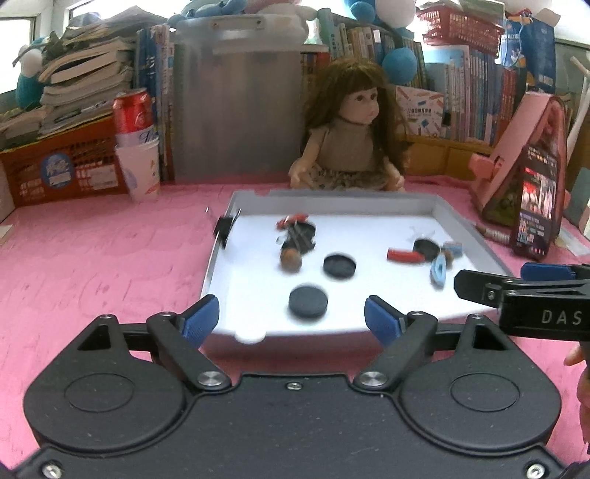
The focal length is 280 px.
Determine the additional camera distance of the black disc @ column 308, row 301 over the point at column 239, row 448. Report lengths in inches. Roughly is fine. Leave out the unit.
7
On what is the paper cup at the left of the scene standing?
The paper cup is standing on the pink table surface.
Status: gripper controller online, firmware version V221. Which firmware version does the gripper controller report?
Version V221
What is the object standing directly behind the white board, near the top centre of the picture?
It is a doll with long brown hair.
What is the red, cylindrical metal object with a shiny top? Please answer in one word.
Can
Does the point at column 337, row 359 or the point at column 167, row 295 sit farther from the camera?
point at column 167, row 295
Estimate the distance between the camera and the point at column 285, row 243. Report lengths in inches. Roughly is fine. Leave out the unit.
11
